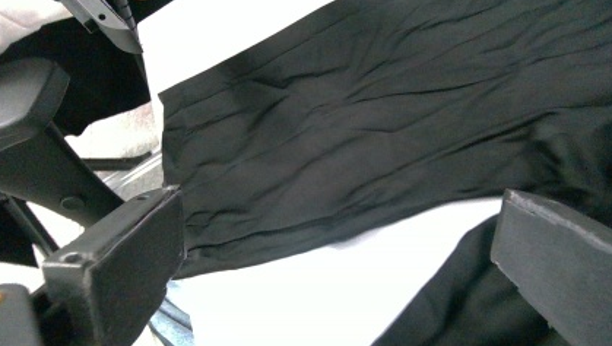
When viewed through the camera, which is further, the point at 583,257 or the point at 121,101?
the point at 121,101

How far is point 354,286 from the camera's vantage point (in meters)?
0.16

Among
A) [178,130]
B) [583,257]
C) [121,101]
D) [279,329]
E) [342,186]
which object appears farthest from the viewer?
[121,101]

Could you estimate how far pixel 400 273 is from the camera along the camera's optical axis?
0.15 metres

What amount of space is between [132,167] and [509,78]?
1.39 m

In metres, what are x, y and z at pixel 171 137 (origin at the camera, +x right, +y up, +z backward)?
(-0.110, 0.029, -0.259)

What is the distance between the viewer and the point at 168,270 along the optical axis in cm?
8.0

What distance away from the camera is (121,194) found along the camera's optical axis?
1.25 m

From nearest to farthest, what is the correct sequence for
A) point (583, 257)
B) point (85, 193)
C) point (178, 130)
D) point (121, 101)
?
point (583, 257)
point (178, 130)
point (85, 193)
point (121, 101)

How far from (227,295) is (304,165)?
90 millimetres

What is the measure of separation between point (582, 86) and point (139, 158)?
4.552 ft

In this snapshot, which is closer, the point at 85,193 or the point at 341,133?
the point at 341,133

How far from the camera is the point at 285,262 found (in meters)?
0.18

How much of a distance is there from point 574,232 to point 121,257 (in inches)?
3.64

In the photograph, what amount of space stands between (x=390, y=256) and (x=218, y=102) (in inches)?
7.19

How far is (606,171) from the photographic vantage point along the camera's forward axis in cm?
14.0

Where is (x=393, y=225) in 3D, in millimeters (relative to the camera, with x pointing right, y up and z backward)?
(46, -28, -166)

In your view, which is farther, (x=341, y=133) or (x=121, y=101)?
(x=121, y=101)

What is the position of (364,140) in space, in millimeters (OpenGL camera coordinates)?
(36, 20, -196)

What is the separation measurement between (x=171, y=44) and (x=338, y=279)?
0.29 metres

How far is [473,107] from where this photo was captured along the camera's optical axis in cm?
18.1

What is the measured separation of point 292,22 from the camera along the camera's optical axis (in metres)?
0.28

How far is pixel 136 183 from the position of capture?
1260 millimetres
